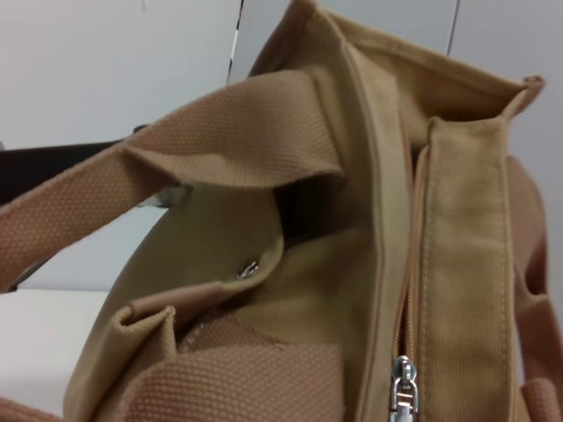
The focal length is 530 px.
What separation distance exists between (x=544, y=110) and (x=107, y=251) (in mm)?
626

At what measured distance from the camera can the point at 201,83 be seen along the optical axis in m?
0.81

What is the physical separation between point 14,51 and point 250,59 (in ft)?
1.06

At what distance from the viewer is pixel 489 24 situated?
21.98 inches

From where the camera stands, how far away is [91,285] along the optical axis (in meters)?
0.81

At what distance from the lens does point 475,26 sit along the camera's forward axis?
1.866ft

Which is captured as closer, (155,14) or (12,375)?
(12,375)

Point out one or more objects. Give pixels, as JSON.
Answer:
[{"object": "webbing handle", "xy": [177, 168]}]

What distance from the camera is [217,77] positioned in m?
0.83

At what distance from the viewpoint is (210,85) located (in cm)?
82.5

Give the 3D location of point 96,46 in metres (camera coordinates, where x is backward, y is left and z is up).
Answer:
(-0.700, 0.249, 0.217)

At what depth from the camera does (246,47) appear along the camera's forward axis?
0.83m

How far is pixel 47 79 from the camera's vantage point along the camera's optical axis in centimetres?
66.5

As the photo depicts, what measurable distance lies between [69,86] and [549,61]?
0.55 metres

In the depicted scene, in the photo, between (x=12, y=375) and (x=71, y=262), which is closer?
(x=12, y=375)

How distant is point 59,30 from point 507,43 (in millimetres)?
523

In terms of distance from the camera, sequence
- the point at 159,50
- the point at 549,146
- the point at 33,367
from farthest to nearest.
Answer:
the point at 159,50 → the point at 33,367 → the point at 549,146

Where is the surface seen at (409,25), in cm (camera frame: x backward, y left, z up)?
(-62.4, -14.2, 21.8)
